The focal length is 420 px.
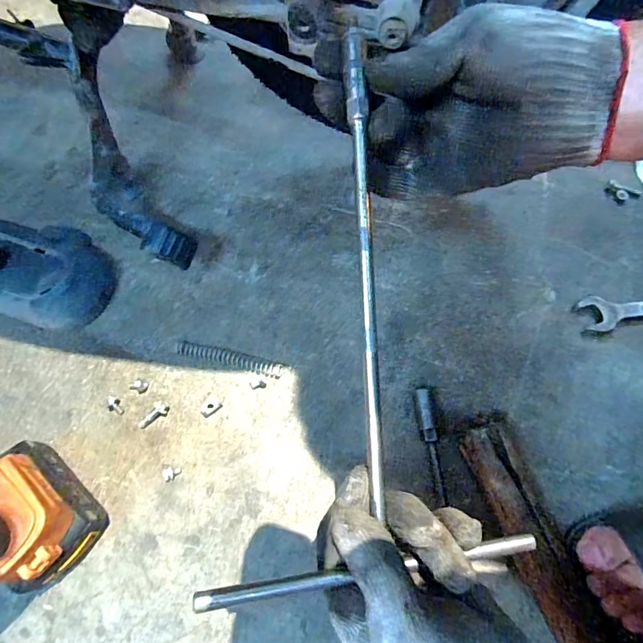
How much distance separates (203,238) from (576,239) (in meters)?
0.428

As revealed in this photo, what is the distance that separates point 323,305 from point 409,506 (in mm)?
273

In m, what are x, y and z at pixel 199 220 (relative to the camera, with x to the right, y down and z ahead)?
(-0.146, -0.120, 0.507)

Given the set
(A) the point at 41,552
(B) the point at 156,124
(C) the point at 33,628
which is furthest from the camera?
(B) the point at 156,124

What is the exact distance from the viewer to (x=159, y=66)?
57.9 centimetres

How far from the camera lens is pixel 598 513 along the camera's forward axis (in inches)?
14.88

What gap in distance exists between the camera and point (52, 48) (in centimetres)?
35.1

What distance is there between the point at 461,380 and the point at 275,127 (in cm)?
39.3

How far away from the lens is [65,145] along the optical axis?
1.856 ft

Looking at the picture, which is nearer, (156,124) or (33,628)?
(33,628)

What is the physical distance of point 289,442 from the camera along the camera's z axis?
41.5 cm

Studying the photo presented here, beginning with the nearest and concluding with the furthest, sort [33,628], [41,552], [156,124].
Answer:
[41,552] < [33,628] < [156,124]

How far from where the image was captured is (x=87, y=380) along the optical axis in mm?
443

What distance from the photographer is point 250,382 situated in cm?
43.0

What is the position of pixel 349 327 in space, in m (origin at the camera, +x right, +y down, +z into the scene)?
(0.030, 0.006, 0.455)

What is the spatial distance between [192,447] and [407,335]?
24.5 cm

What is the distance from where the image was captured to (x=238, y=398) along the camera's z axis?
427 millimetres

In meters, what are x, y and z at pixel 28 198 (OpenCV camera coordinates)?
(-0.370, -0.155, 0.535)

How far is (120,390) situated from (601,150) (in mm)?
442

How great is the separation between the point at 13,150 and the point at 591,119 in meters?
0.655

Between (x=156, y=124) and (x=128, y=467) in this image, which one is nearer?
(x=128, y=467)

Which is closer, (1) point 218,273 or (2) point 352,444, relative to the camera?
(2) point 352,444

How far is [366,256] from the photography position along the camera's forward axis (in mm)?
238
